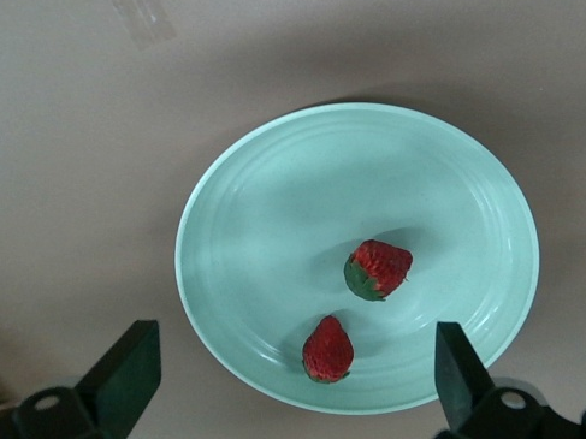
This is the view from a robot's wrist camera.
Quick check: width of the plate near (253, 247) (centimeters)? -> Maybe 19.3 centimeters.
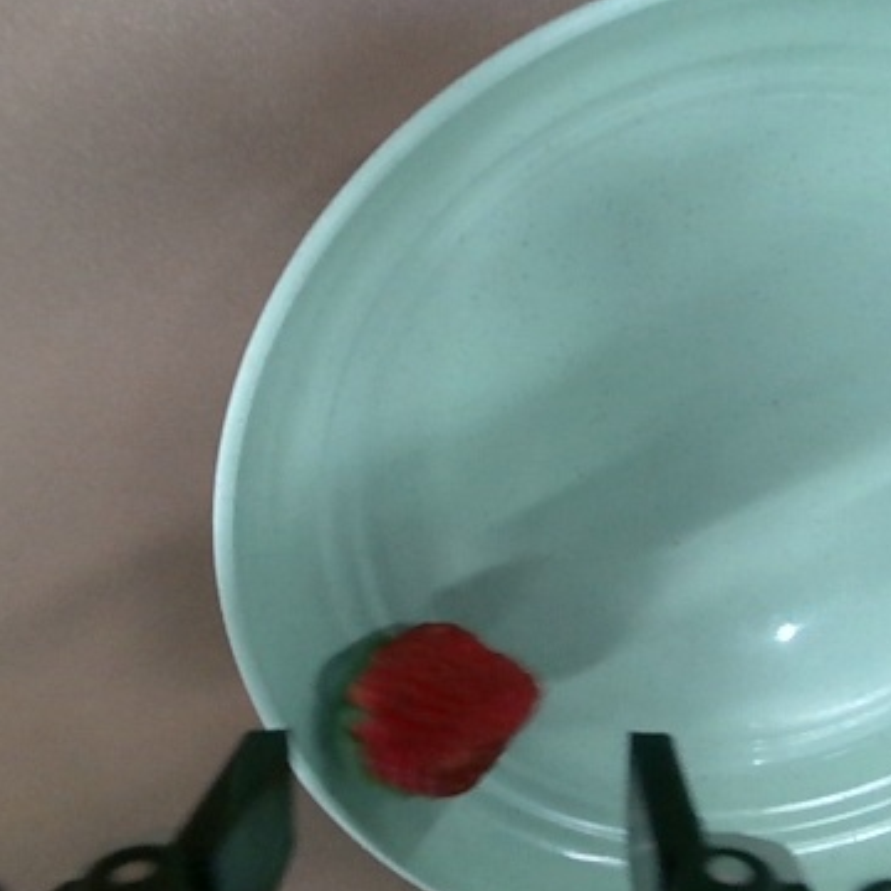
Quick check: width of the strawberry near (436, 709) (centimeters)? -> Maybe 2.9 centimeters.
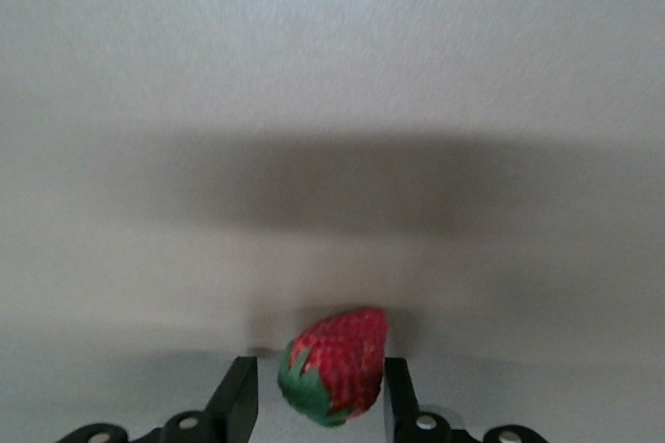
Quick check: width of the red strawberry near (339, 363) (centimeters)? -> Maybe 3.0 centimeters.
